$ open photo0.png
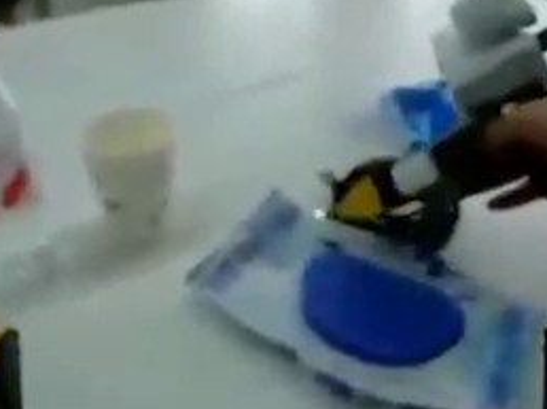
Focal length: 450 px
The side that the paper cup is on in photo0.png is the left.
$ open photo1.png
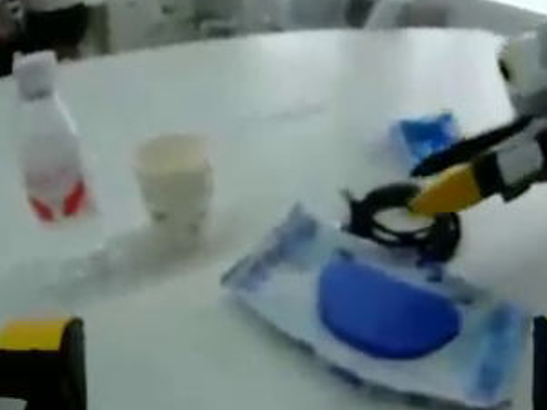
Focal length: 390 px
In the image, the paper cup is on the left.
